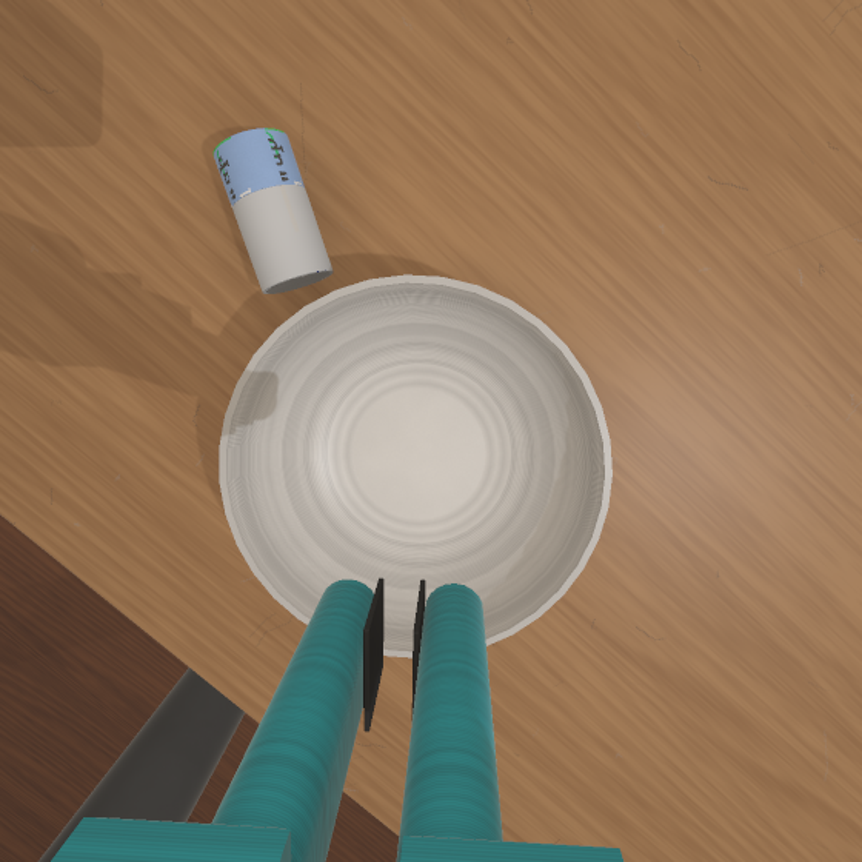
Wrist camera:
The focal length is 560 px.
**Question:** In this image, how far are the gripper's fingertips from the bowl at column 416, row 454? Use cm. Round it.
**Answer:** Roughly 16 centimeters

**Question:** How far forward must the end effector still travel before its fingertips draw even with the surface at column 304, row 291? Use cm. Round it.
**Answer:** Roughly 17 centimeters

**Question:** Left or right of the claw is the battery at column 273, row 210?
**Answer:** Left

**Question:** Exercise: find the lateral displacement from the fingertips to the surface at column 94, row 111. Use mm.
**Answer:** Left: 158 millimeters

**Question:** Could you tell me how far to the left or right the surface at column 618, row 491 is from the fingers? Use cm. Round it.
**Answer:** Right: 9 centimeters

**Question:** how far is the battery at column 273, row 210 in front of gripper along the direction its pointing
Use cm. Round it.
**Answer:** Roughly 14 centimeters

